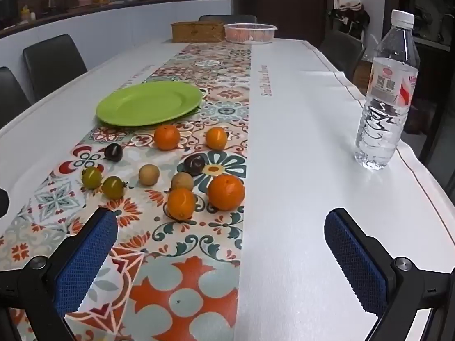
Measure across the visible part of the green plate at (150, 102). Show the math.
Real span ≈ 22.1 cm
Edge pixels: (95, 113), (202, 92)
Span in the image = √((202 − 95)² + (113 − 92)²) = 109 px
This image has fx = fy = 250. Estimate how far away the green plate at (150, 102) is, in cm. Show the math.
Distance = focal length × real span ÷ span in the image = 250 × 22.1 ÷ 109 = 50.7 cm
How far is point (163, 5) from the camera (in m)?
1.966
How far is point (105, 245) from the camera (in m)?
0.092
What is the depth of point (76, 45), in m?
1.314
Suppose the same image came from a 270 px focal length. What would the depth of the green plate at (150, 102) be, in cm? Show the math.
Distance = focal length × real span ÷ span in the image = 270 × 22.1 ÷ 109 = 54.7 cm
